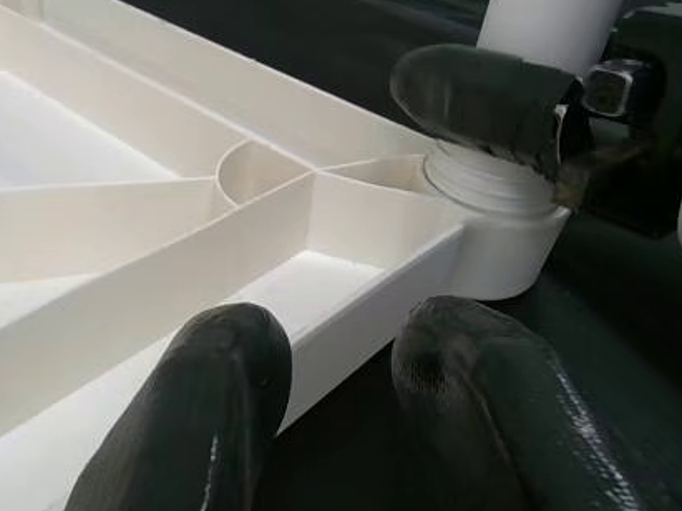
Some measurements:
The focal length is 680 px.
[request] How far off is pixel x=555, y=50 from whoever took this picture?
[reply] 19.6 centimetres
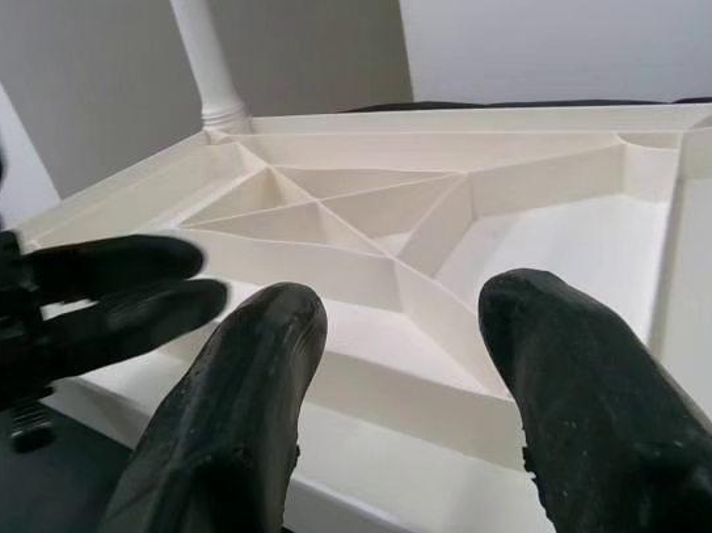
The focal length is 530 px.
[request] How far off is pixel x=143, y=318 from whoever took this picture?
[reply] 18.3 centimetres
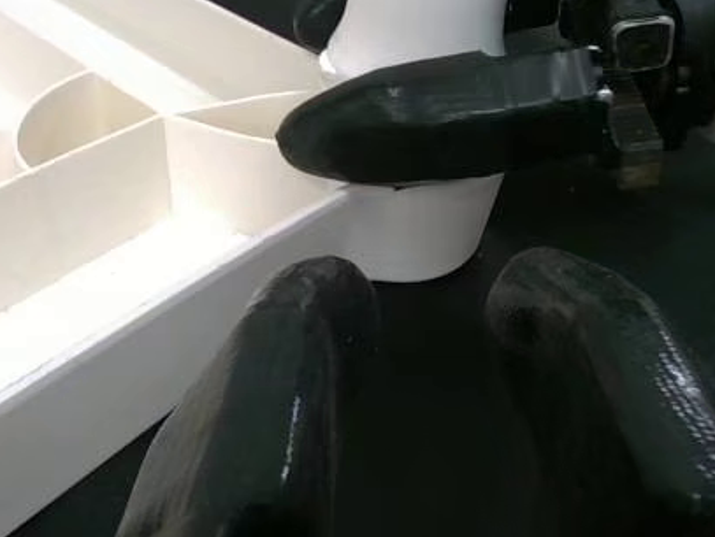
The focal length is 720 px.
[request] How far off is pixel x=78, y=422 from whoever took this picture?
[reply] 13.3 centimetres
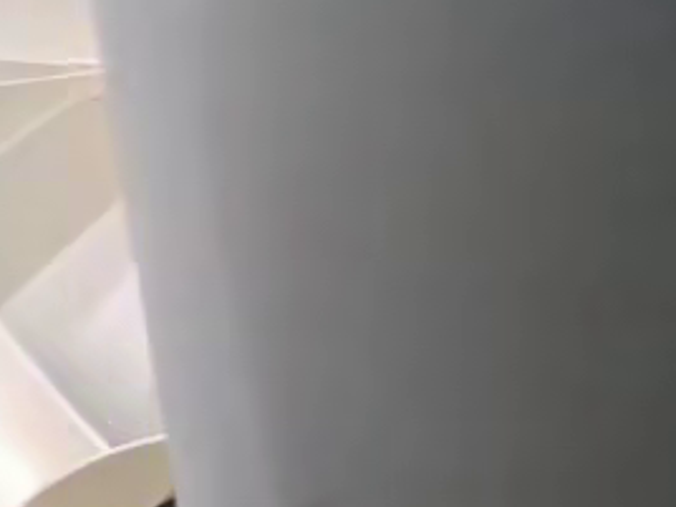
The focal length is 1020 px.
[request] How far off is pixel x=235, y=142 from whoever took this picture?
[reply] 4.9 centimetres
